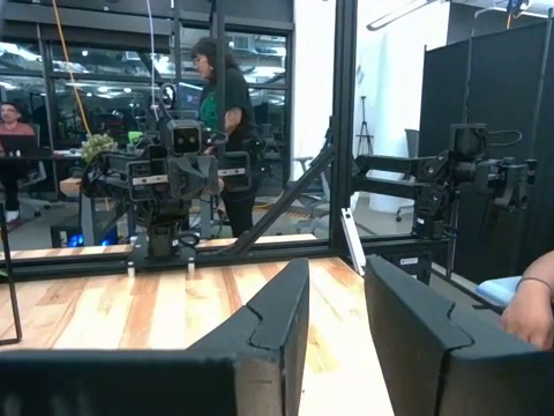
Depth-wise, of the spot at [466, 259] and the spot at [290, 247], the nearer is the spot at [290, 247].
The segment joining the spot at [159, 385] and the spot at [317, 22] has a length of 4.10 m.
The range from the camera to the spot at [317, 22] is 3.68 m.
Along the camera's viewing axis, the spot at [424, 321] is 0.07 m out.
The distance separating the spot at [85, 277] and the spot at [536, 97] is roughly 2.24 m.
The spot at [424, 321] lies at a distance from the spot at [290, 247] of about 0.79 m.
With the spot at [159, 385] set to zero depth, the spot at [536, 97] sits at 1.87 m.
